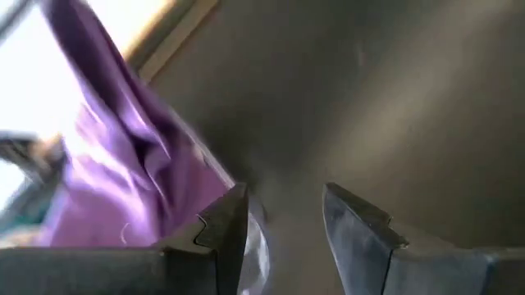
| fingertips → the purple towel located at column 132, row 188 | 13 cm. |
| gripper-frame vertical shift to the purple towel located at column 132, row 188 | Down: 3 cm. |
